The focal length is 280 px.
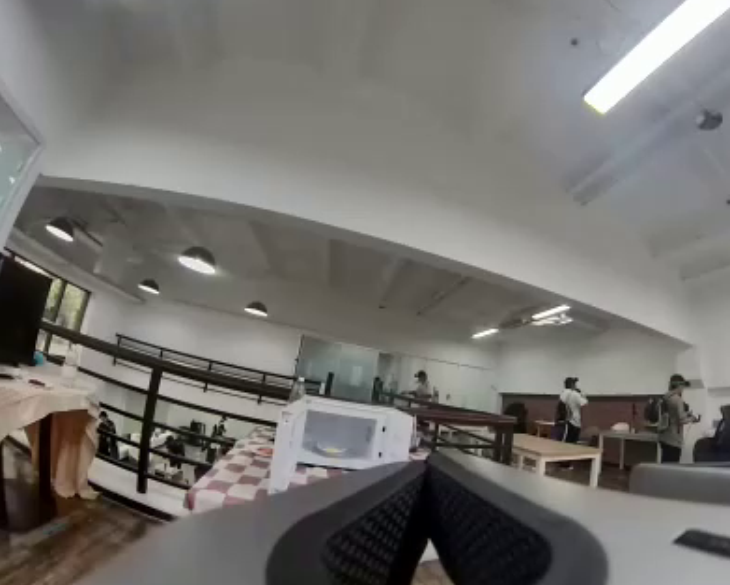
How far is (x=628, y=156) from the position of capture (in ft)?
5.794

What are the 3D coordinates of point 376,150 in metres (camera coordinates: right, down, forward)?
(0.071, -1.244, 2.369)

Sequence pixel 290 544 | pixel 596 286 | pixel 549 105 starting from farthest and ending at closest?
pixel 596 286 > pixel 549 105 > pixel 290 544

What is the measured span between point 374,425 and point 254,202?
5.919ft

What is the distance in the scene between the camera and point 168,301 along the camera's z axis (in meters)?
5.453

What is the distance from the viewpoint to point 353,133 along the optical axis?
2.382 m

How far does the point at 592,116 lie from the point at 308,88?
2616mm

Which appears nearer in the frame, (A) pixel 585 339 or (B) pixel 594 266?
(B) pixel 594 266

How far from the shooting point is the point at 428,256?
222.9 cm

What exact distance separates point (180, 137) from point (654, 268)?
5617 mm

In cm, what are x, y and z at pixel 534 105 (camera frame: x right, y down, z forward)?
(142.9, -172.2, 201.0)

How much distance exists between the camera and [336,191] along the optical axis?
220.2cm

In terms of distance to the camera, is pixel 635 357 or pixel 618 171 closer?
pixel 618 171

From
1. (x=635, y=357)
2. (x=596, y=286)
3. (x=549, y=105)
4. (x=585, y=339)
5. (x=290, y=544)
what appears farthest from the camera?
(x=585, y=339)

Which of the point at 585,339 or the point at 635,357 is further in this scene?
the point at 585,339

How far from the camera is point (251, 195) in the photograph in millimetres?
2100

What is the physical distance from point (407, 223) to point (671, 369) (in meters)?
5.083

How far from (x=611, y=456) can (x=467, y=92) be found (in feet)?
19.199

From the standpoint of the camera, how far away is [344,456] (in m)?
1.027

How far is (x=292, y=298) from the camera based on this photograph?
18.869 feet

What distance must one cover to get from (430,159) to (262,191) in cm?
146.2

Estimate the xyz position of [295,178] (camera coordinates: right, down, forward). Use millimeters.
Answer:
(-556, -898, 2189)

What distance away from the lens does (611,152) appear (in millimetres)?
2013
